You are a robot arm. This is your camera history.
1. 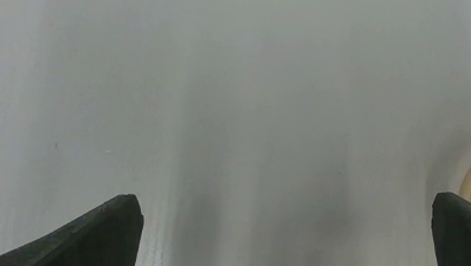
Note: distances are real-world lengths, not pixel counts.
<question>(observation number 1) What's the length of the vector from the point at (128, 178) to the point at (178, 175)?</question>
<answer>2.1 cm</answer>
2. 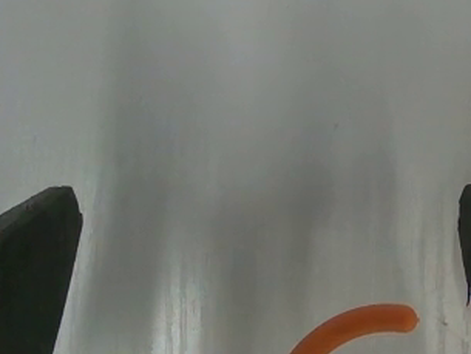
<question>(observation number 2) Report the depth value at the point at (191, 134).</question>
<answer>19.0 cm</answer>
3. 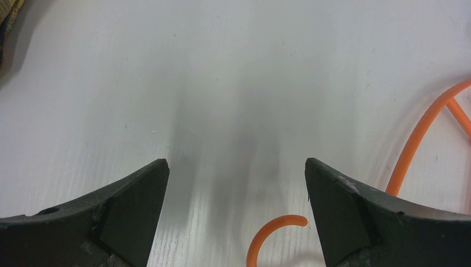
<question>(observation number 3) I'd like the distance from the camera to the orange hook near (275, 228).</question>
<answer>17.7 cm</answer>
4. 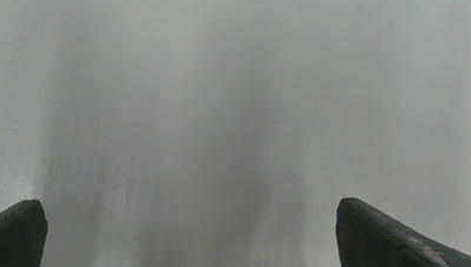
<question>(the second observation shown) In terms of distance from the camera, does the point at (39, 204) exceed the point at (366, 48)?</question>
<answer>Nope</answer>
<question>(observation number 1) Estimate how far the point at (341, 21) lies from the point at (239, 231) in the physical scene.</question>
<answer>10.2 cm</answer>
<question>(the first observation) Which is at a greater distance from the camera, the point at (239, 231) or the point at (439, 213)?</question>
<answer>The point at (239, 231)</answer>
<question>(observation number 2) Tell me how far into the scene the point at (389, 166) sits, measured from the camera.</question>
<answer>18.7 cm</answer>
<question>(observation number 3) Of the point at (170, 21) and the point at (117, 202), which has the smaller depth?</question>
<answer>The point at (117, 202)</answer>
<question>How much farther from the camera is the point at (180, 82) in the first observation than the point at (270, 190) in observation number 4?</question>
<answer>4.6 cm</answer>
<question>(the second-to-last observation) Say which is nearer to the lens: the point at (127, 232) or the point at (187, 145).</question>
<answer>The point at (127, 232)</answer>
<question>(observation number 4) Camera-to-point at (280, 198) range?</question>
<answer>17.9 cm</answer>
